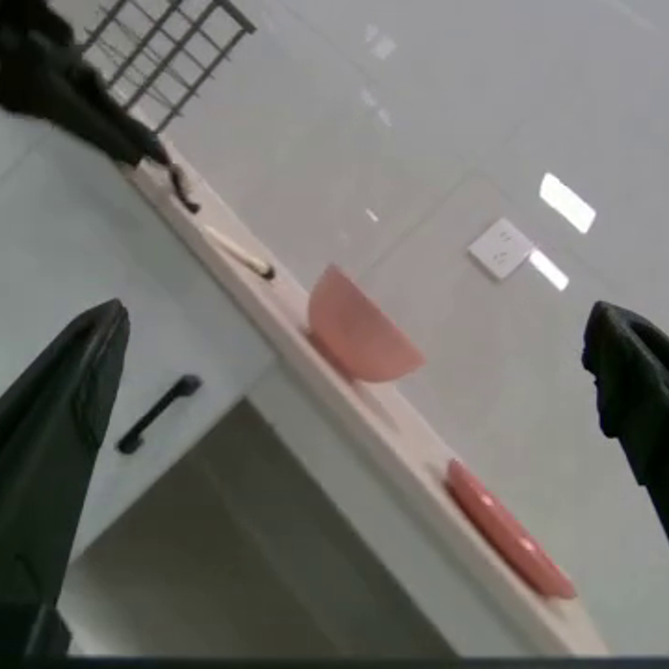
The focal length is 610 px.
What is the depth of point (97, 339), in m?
0.111
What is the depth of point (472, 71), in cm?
118.0
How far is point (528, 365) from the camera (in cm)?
107.1
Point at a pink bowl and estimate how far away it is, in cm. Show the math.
Location: (355, 335)
Edges: (313, 293), (397, 377)
Size in pixels = √((397 − 313)² + (377 − 293)²) = 119 px
Real size ≈ 12.5 cm
Depth = focal length × real size ÷ size in pixels = 610 × 12.5 ÷ 119 = 64.1 cm
